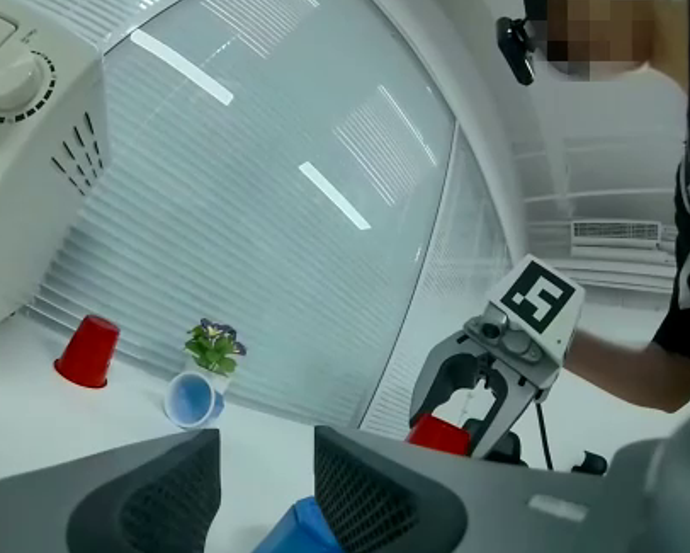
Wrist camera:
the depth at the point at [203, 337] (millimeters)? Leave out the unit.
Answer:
349
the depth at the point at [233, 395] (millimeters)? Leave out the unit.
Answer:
487
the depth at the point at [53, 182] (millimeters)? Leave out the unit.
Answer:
123
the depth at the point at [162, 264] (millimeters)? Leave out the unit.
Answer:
389
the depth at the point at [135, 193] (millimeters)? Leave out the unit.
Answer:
350
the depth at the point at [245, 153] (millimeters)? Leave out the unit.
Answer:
506
